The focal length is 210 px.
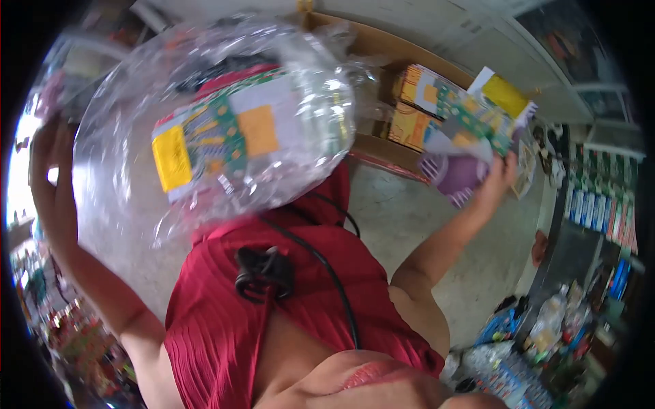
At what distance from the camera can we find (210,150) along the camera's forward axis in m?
0.26

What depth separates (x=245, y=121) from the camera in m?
0.25

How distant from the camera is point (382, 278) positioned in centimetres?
24.8

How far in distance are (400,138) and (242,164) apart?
58.9 cm

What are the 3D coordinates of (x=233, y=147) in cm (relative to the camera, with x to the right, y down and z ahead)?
(-13.5, -8.9, 26.5)

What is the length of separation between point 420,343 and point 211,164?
0.34m

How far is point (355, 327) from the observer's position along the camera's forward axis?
15.4cm

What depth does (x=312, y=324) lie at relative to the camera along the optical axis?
156mm

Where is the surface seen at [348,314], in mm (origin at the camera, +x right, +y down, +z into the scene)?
(16, 88, 163)

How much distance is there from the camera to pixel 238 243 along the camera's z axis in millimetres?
205

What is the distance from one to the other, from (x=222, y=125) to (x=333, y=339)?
294 mm

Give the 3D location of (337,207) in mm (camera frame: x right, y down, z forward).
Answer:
(17, -7, 499)

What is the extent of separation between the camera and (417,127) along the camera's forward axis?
685mm

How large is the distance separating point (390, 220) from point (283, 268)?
768 millimetres

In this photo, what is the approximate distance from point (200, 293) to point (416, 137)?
775mm

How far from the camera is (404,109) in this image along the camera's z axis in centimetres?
65.9

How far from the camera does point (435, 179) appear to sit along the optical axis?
1.268 ft
